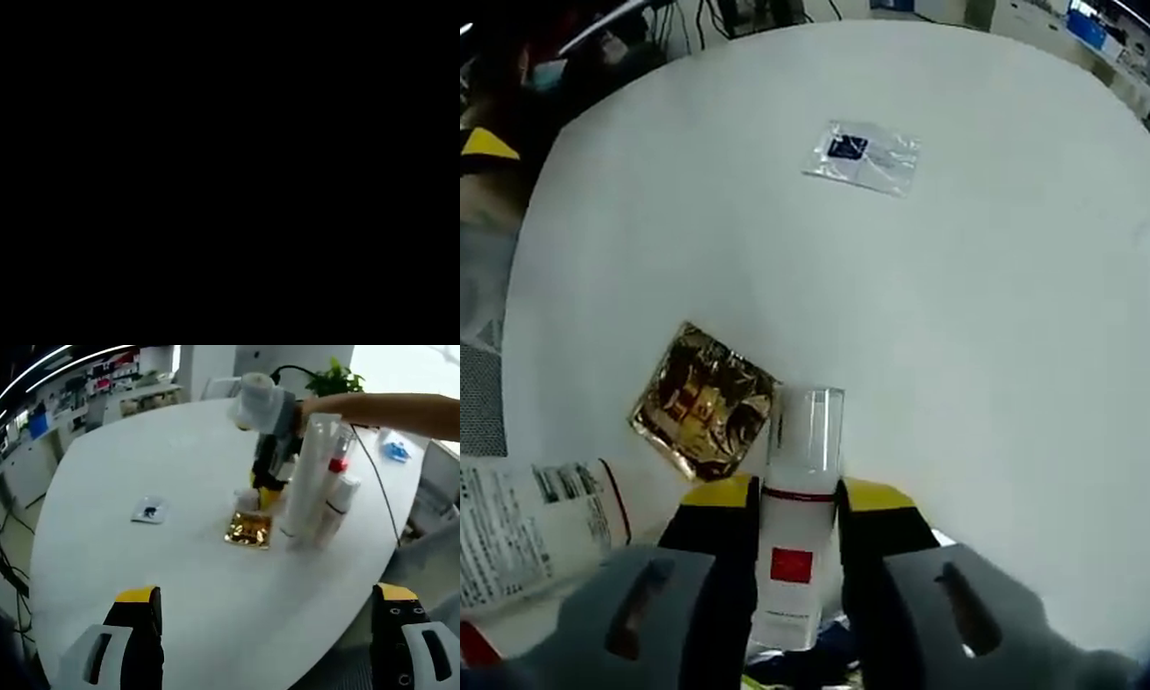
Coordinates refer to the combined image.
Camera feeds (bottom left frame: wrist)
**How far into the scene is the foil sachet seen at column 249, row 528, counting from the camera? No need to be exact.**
~28 centimeters

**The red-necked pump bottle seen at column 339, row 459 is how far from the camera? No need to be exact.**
~18 centimeters

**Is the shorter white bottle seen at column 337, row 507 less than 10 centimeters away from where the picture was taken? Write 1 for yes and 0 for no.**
0

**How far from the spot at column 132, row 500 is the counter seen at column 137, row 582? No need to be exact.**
~17 centimeters

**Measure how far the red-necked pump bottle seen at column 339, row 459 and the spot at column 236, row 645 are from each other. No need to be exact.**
~24 centimeters

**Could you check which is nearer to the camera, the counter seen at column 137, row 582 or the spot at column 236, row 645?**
the spot at column 236, row 645

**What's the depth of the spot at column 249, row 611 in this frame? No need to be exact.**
~19 centimeters

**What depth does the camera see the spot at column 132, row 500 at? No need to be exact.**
~33 centimeters

